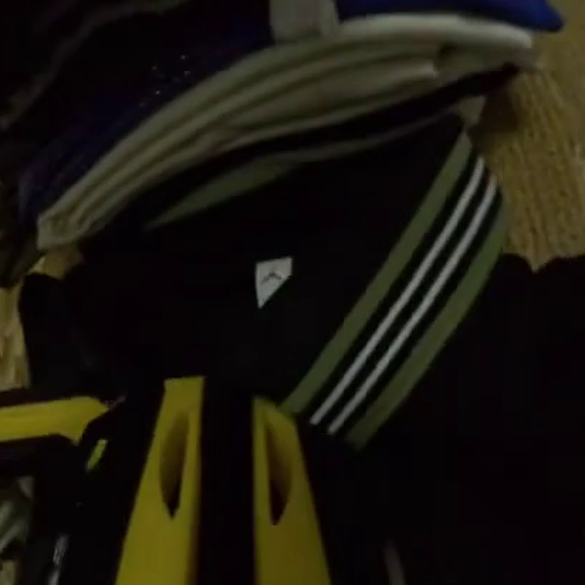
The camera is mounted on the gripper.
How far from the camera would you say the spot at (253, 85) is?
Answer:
It's 0.143 m away.
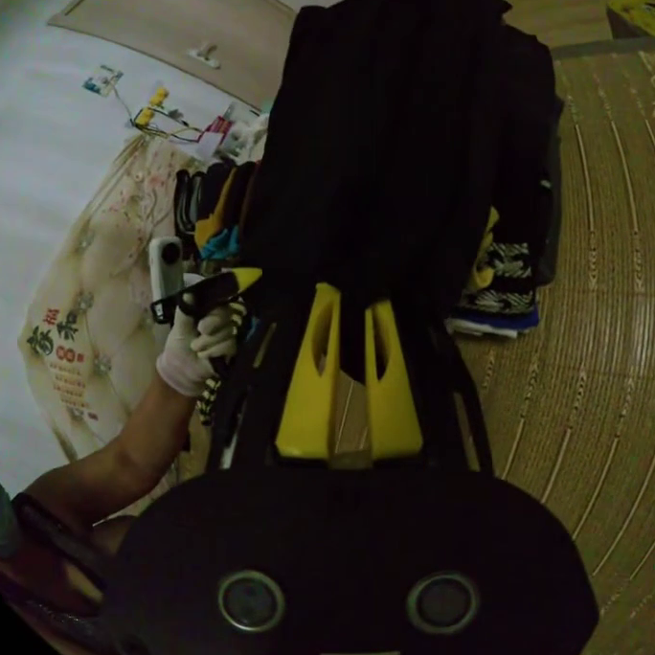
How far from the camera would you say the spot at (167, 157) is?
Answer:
It's 0.908 m away.
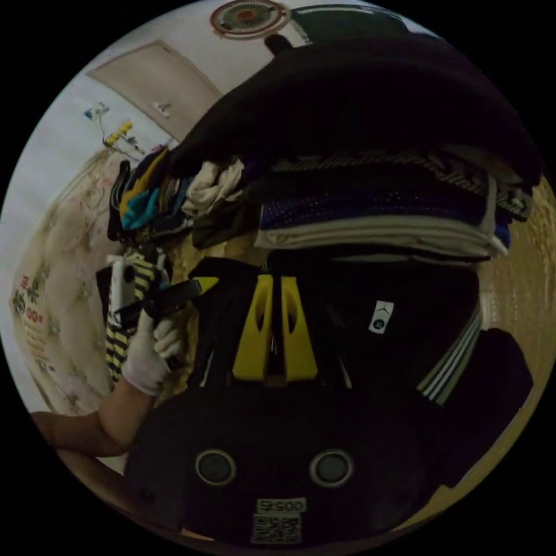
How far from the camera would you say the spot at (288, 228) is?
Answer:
It's 0.147 m away.
